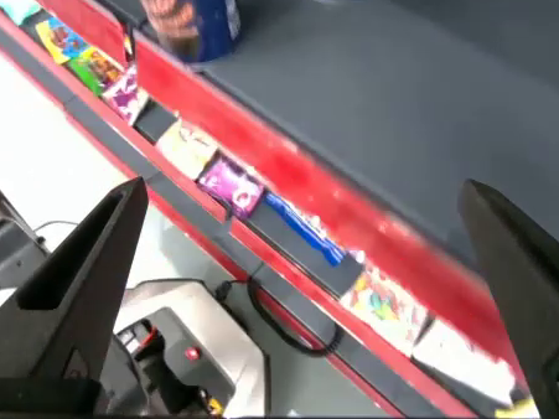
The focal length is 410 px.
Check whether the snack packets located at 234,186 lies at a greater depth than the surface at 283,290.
no

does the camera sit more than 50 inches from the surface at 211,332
no

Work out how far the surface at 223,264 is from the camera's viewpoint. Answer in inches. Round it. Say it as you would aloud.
forty-three inches

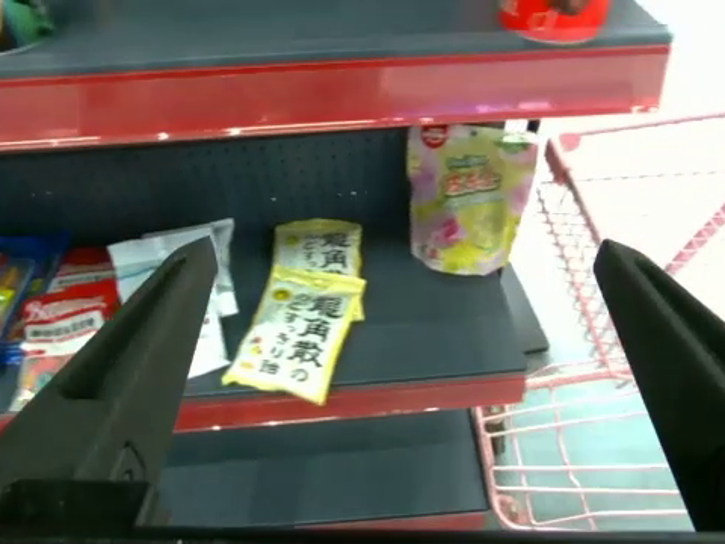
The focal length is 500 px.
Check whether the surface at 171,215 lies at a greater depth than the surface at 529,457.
no

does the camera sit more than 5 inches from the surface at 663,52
yes

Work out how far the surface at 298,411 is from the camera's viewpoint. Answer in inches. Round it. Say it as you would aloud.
twenty-four inches

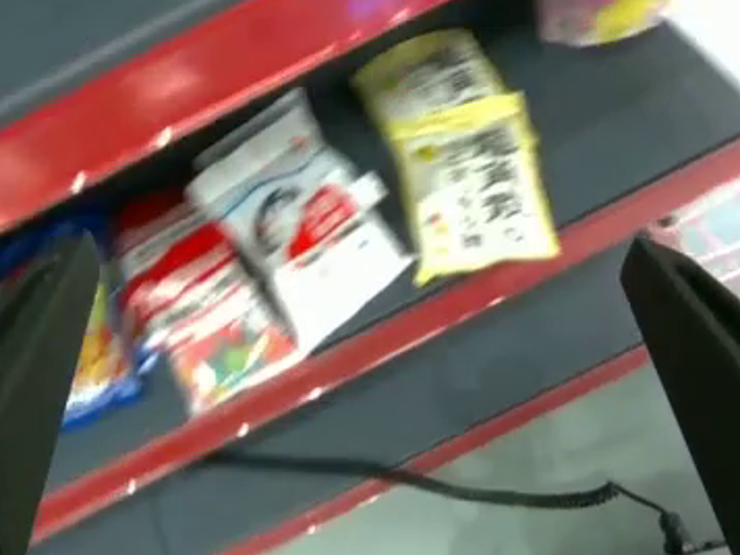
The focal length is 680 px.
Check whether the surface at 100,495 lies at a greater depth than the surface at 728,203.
no

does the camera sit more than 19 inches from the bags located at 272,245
yes

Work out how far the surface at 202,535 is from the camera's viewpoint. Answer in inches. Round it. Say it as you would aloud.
thirty-nine inches

